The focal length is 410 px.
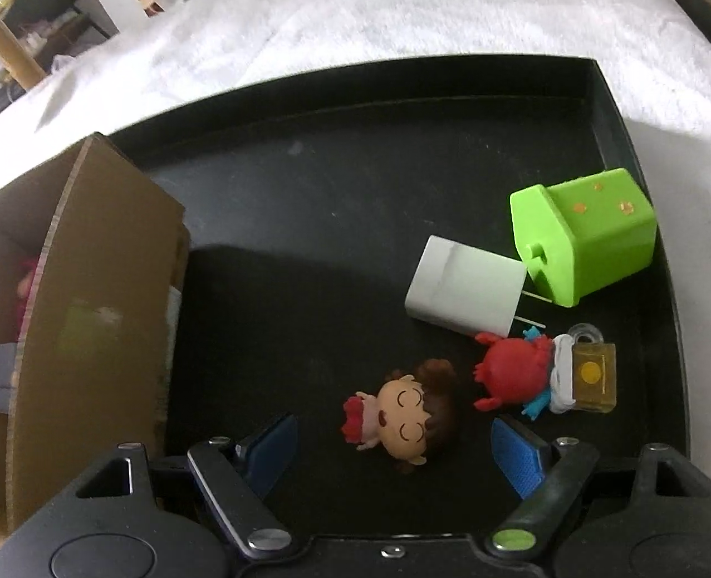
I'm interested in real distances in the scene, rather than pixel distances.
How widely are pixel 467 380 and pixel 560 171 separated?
0.12 metres

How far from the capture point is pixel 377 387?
0.582 ft

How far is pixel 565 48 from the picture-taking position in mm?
254

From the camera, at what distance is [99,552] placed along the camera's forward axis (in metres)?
0.05

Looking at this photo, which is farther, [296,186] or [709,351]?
[296,186]

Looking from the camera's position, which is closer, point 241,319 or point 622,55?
point 241,319

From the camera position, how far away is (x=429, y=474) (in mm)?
156

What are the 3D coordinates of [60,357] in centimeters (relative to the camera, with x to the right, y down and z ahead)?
(-11.2, 2.3, 12.7)

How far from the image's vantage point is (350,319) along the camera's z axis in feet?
0.64

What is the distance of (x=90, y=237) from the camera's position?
150 millimetres

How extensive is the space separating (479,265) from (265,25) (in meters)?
0.38

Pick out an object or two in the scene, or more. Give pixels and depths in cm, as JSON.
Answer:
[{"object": "yellow lock", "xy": [593, 377], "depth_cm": 13.9}, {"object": "white plug", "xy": [465, 288], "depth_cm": 16.9}, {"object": "green block", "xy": [585, 238], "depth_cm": 13.5}, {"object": "red crab", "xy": [513, 371], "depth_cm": 14.8}, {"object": "doll", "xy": [410, 413], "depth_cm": 14.6}, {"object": "tray", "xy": [354, 176], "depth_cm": 22.9}]

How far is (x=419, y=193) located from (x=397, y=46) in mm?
170

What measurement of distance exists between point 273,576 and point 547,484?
5.3 cm

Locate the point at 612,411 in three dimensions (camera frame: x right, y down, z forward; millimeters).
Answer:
(109, 51, 147)

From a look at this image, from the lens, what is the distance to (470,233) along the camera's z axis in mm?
197

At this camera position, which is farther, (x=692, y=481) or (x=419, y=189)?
(x=419, y=189)

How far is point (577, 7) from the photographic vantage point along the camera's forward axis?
0.28m
